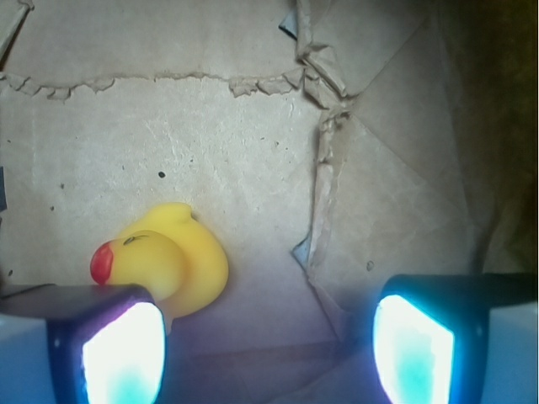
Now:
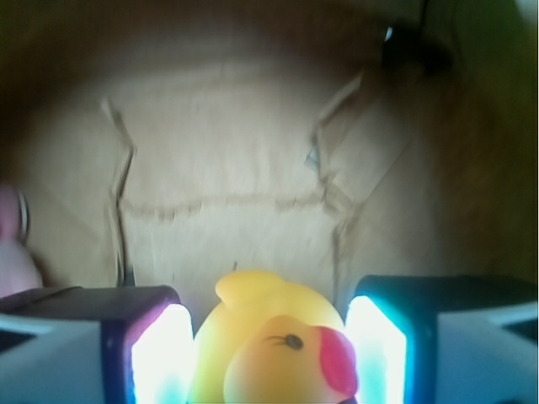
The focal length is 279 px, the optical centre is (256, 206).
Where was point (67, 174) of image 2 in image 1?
out of view
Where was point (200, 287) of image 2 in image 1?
[104, 205]
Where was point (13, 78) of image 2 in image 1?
out of view
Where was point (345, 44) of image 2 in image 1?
out of view
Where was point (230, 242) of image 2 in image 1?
[155, 140]
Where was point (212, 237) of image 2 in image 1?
[127, 131]
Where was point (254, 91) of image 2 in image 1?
out of view
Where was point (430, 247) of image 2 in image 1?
[447, 164]
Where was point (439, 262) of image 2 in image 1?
[458, 185]
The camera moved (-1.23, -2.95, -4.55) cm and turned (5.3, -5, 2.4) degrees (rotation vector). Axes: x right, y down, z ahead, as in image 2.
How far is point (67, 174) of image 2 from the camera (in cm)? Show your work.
Same point in image 1: out of view, so can't triangulate
Depth by eye ≈ 14.1 cm
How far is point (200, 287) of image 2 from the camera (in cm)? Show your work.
Same point in image 1: (104, 205)
Lens distortion: small
Corrected for the turn = (104, 205) rotated by (-5.3, 5, -2.4) degrees = (134, 236)
Shift in x = 134 − 200 = -66 px
Pixels from centre = 134 − 256 = -122 px
Depth = (focal length × move right − pixels from centre × move ahead) ÷ shift = (279 × (-1.23) − (-122) × (-4.55)) ÷ (-66) = (-343.17 − 555.1) ÷ (-66) = -898.27 ÷ (-66) = 13.6 cm
